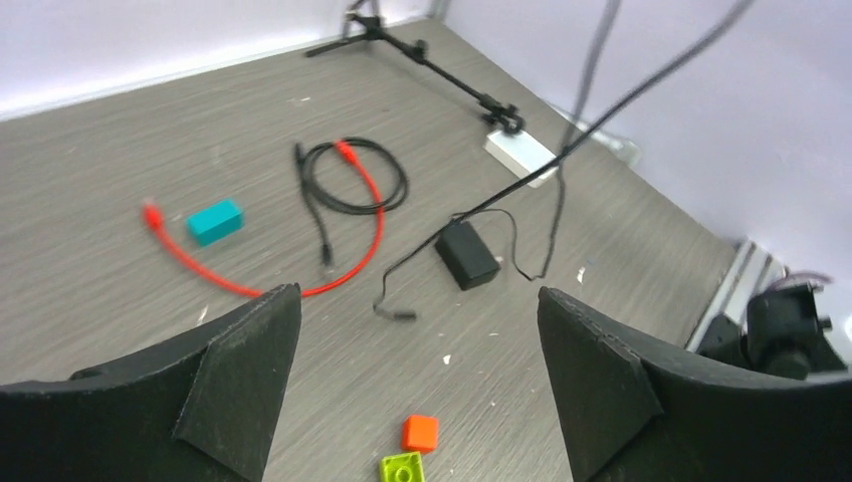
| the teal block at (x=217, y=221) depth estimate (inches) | 17.3 |
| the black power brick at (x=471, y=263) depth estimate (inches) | 19.2 |
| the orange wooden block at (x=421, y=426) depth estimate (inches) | 14.8 |
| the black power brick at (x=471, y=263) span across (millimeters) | 51 |
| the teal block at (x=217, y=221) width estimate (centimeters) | 3.4 |
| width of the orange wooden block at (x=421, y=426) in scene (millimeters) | 30 |
